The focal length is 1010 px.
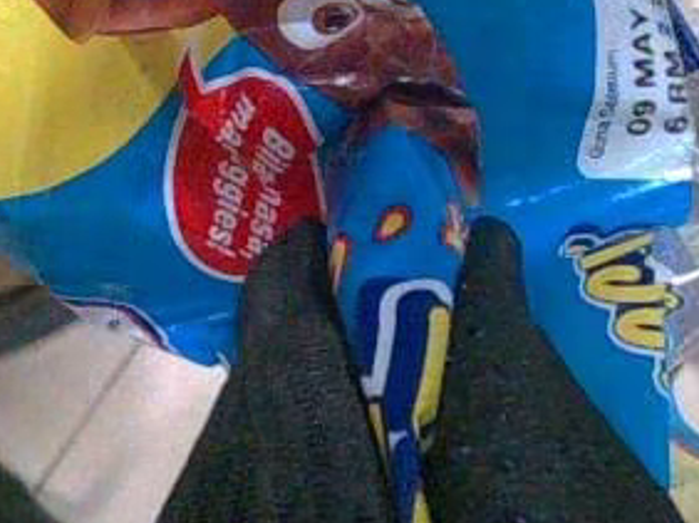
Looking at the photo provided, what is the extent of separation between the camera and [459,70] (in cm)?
10.5

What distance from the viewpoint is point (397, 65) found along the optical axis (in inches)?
4.01

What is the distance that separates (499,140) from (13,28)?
0.051 meters

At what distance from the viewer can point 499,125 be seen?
4.22 inches

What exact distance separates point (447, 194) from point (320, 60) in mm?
19

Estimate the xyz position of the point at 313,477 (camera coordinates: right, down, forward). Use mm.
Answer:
(-2, 13, 64)

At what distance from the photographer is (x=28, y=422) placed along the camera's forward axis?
580 millimetres

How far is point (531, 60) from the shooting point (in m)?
0.106

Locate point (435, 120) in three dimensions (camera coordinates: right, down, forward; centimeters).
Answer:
(0.9, -1.4, 10.3)

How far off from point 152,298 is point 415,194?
0.041 m

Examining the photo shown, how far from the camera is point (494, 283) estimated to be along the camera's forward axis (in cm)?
8.8

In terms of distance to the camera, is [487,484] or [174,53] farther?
[174,53]

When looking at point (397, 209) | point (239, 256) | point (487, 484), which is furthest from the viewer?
point (239, 256)

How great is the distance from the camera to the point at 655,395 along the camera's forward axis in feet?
0.328

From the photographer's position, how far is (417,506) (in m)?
0.066

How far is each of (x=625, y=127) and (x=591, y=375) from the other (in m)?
0.028

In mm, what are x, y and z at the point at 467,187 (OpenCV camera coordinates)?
(12, -8, 105)

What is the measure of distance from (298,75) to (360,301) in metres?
0.030

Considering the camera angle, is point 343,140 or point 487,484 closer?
point 487,484

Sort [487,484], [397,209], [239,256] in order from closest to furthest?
[487,484]
[397,209]
[239,256]

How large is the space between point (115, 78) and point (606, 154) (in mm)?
53

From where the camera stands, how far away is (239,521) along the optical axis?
63 mm

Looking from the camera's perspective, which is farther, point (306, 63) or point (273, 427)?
point (306, 63)
